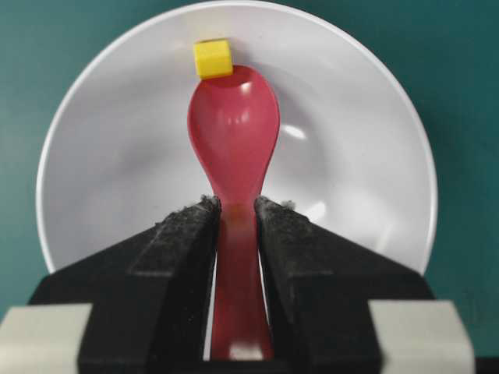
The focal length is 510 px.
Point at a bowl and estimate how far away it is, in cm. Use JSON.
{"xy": [351, 156], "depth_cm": 22.9}
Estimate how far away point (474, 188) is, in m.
0.252
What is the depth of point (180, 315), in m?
0.082
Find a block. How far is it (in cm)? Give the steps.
Location: (213, 58)
Edge pixels: (210, 40), (216, 77)
Size in the image = √((216 − 210)² + (77 − 40)²) = 37 px
Actual size ≈ 1.5 cm
Depth = focal length × actual size ÷ size in the image = 510 × 1.5 ÷ 37 = 20.7 cm
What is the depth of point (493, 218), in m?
0.250
